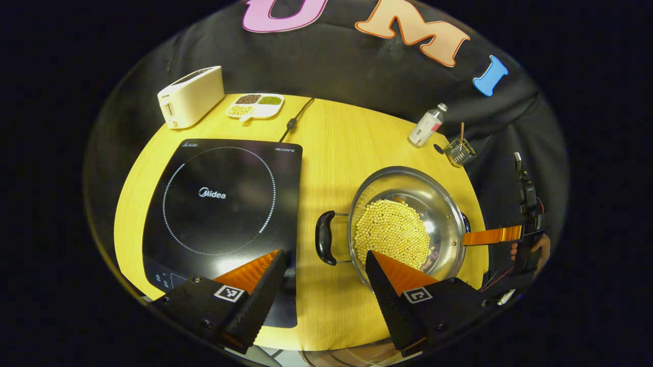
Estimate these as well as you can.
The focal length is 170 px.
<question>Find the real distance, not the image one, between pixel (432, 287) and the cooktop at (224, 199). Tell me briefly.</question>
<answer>Around 24 cm.</answer>
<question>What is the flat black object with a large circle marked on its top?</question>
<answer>An induction cooktop</answer>
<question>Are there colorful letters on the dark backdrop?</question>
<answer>Yes, there are.</answer>
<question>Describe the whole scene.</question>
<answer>A yellow wooden table holds a black cooktop on the left and a metal pot with small yellowish pieces inside on the right. Toward the back are a cream-colored appliance, a divided white dish, a small bottle and a little dark holder. Two gripper fingers reach in from the bottom, and colorful letters hang on a dark backdrop.</answer>
